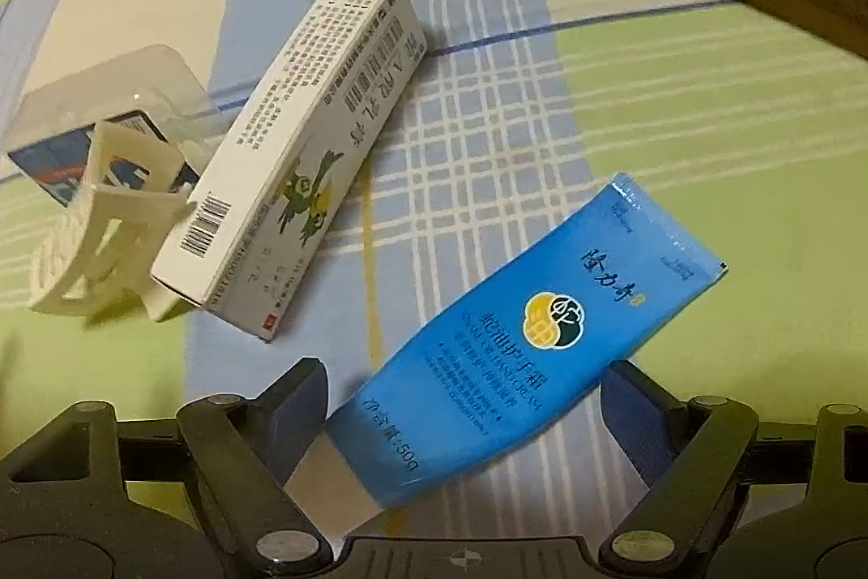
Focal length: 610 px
Operator: If the photo is flipped horizontally, on which side of the blue tube would the white plastic clip appear: right or left?
Robot: right
Operator: If the photo were flipped upside down, which of the white plastic clip or the blue tube would end up nearer the bottom edge?
Robot: the white plastic clip
Operator: To slide the long white carton seen at (284, 168) away from the centre of the photo, which side of it should I push, left or right?
Robot: right
Operator: Which side should I shove the white plastic clip from, right or left, so it slides out of the frame across the more distant side edge?
Robot: left
Operator: In a top-to-bottom list of what's in the photo, would the white plastic clip be placed ahead of the blue tube?
Robot: yes
